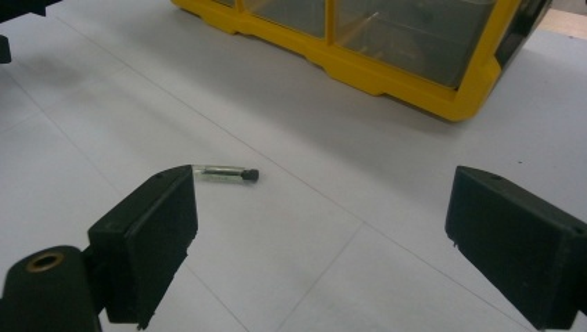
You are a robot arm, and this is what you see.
depth at pixel x=139, y=17: 0.397 m.
depth at pixel x=342, y=316: 0.162 m.
camera depth of pixel x=503, y=56: 0.203 m.
depth at pixel x=287, y=216: 0.202 m.
lens-to-pixel x=125, y=309 distance: 0.064 m.
line length pixel x=125, y=309 to pixel x=503, y=56: 0.250 m.
pixel x=338, y=91 camera distance: 0.273 m.
pixel x=33, y=60 observed depth: 0.345 m.
